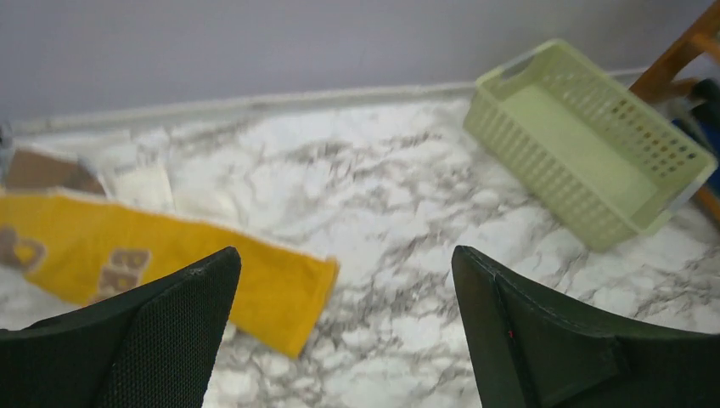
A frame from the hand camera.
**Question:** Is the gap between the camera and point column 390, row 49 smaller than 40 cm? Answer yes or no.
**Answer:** No

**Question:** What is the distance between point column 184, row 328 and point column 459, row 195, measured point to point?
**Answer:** Approx. 46.2 cm

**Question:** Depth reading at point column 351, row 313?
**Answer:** Approx. 42.2 cm

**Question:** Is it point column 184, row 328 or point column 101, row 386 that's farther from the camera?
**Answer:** Point column 184, row 328

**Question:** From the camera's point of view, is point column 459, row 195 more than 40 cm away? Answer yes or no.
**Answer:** Yes

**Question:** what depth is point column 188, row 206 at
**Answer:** Approx. 45.9 cm

